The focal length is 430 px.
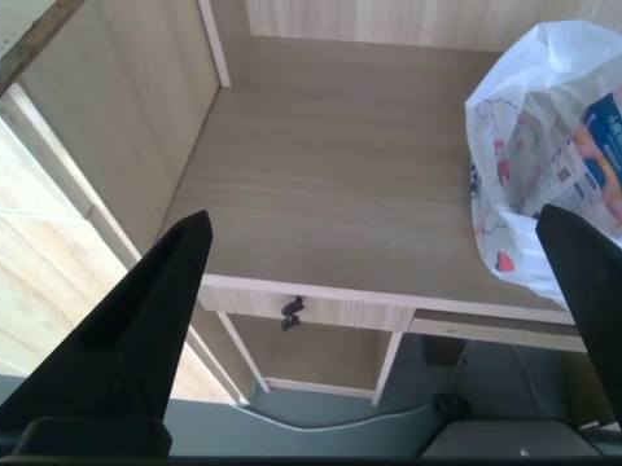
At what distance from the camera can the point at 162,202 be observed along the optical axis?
1.681ft

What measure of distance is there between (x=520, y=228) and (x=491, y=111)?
22.2cm

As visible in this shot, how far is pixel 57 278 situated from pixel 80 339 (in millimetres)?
495

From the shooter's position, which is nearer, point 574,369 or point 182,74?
point 182,74

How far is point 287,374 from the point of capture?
99.8 cm

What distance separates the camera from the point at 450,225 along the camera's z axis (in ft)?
1.653

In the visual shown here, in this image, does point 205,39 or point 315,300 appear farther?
point 205,39

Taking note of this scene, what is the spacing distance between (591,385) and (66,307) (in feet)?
3.514

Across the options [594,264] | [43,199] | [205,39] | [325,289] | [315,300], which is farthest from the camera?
[205,39]

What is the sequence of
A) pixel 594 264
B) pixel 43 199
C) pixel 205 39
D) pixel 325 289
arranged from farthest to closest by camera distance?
pixel 205 39
pixel 325 289
pixel 43 199
pixel 594 264

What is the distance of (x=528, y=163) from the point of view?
0.540 metres

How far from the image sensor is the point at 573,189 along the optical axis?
0.438 metres

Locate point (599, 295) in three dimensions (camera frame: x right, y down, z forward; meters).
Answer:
(0.068, 0.015, 0.097)

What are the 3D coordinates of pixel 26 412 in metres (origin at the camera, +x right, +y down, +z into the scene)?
(-0.046, 0.029, 0.071)

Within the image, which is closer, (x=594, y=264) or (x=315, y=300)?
(x=594, y=264)

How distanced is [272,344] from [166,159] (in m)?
0.620

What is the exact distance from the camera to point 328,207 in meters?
0.524

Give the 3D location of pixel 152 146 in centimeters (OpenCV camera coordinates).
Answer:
(-17.2, -9.3, 47.7)

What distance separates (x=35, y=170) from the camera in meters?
0.337

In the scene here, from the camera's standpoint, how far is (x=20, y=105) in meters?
0.303

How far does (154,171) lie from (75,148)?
5.38 inches

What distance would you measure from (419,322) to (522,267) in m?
0.181

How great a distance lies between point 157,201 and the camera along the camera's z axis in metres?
0.501
